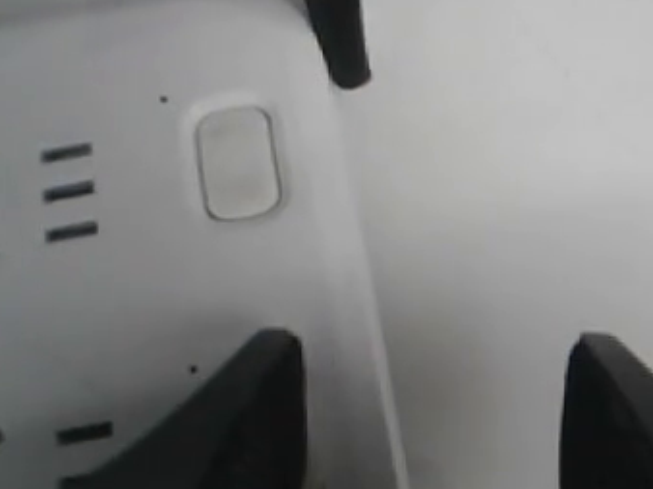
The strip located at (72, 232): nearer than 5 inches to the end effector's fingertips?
Yes
